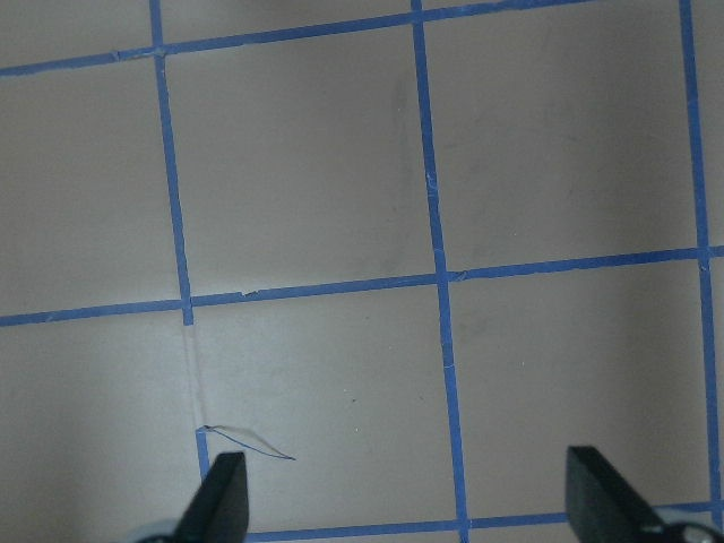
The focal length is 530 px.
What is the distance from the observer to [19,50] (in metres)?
0.50

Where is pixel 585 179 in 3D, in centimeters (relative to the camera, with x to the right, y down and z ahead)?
(20.0, -8.4, 47.7)

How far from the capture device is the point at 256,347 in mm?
506

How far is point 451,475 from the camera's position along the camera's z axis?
19.84 inches

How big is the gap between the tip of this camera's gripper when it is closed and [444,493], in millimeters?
385

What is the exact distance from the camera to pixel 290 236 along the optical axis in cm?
49.6

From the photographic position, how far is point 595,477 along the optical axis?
0.13m

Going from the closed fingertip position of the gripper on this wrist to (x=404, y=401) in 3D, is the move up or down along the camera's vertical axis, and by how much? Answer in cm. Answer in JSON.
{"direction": "down", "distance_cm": 6.6}

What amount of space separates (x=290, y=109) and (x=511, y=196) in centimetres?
21.9

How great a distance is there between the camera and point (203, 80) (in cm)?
49.0

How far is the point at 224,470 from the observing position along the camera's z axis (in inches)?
5.23

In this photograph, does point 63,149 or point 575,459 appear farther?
point 63,149

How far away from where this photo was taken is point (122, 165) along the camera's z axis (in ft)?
1.64

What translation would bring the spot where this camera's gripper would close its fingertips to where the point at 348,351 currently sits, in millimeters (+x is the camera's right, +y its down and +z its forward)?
(-26, 18, 341)

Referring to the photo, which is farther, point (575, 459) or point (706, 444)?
point (706, 444)

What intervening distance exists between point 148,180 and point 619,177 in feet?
1.43

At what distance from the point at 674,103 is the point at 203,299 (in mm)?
468

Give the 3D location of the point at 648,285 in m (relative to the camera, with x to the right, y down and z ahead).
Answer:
(0.260, 0.013, 0.481)

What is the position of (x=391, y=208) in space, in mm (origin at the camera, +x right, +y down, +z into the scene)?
(26, -58, 489)

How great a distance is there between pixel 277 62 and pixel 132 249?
224 millimetres

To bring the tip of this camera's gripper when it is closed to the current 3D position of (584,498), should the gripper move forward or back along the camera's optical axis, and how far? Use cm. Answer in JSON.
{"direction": "back", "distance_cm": 2.7}

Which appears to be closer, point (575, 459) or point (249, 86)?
point (575, 459)

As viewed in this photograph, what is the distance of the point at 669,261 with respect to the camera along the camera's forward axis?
1.569 feet

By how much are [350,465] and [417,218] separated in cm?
24.6

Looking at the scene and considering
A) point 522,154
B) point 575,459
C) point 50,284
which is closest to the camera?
point 575,459

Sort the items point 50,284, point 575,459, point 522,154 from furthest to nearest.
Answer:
1. point 50,284
2. point 522,154
3. point 575,459

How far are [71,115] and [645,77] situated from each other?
0.53m
